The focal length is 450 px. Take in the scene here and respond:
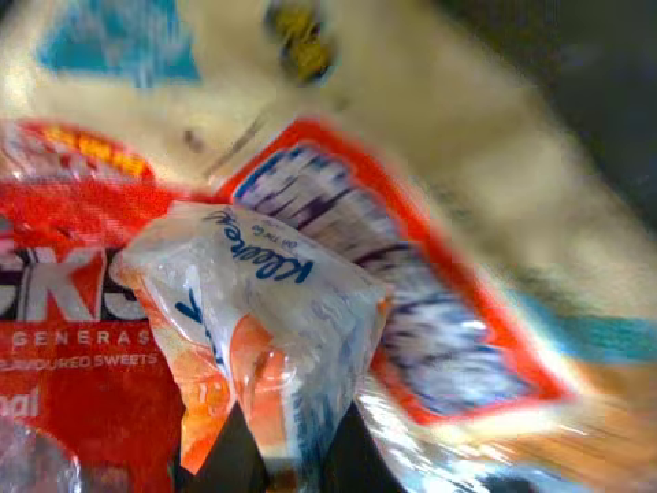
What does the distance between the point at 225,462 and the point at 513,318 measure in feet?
0.211

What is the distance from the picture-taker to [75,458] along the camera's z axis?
0.364 ft

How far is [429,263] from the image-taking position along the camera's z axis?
0.096 meters

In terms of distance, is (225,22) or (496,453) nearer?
(225,22)

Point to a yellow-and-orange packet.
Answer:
(223,390)

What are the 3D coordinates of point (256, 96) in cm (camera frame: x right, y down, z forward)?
(-1.4, -3.0, 8.7)

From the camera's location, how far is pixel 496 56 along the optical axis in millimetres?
114

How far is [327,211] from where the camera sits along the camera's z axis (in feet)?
0.310

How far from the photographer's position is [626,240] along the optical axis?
105 millimetres

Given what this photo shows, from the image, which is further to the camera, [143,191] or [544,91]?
[544,91]

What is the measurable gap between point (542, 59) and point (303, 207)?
0.076 m

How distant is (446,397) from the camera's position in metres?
0.105

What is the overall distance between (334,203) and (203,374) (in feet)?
0.160

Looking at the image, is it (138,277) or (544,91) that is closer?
(138,277)

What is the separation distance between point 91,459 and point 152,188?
0.074 m

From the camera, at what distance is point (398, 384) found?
109 mm

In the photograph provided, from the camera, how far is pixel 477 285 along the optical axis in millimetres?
95

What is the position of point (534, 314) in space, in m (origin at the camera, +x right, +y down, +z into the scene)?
(0.043, 0.014, 0.095)

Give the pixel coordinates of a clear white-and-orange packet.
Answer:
(270, 315)
